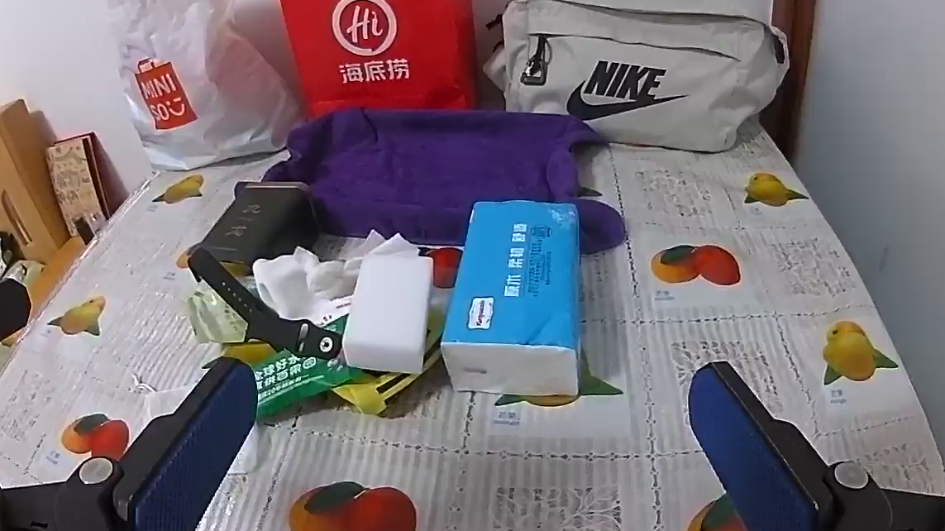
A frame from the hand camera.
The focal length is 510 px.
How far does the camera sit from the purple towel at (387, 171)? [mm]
593 millimetres.
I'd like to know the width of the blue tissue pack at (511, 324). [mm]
86 millimetres.
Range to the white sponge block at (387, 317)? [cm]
32.4 centimetres.
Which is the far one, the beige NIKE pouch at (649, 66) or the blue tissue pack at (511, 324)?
The beige NIKE pouch.
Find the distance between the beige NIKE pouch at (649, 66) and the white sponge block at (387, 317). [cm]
42.1 centimetres.
